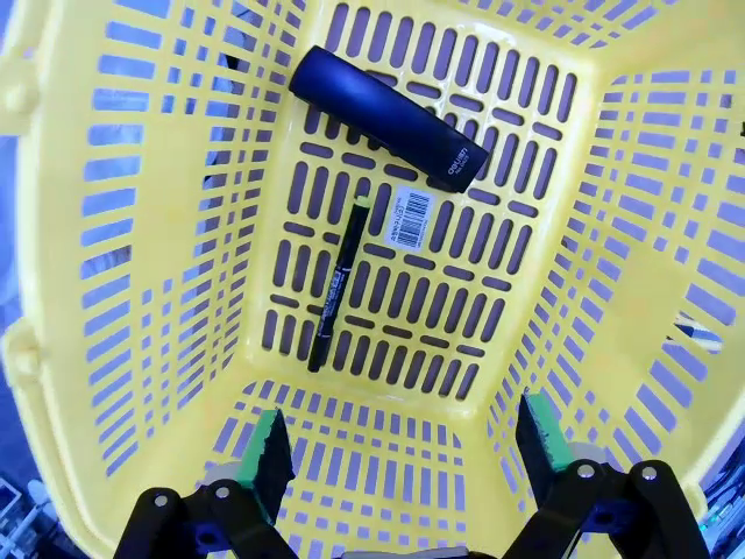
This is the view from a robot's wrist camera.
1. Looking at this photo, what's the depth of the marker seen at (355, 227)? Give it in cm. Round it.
About 26 cm from the camera.
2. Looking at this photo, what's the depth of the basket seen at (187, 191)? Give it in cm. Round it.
About 18 cm from the camera.
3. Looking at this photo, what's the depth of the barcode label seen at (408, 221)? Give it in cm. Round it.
About 27 cm from the camera.
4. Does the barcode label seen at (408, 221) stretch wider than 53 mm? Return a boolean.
false
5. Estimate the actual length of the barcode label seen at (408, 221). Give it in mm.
Around 39 mm, longest side.
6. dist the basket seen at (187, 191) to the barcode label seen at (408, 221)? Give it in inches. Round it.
approx 6 in
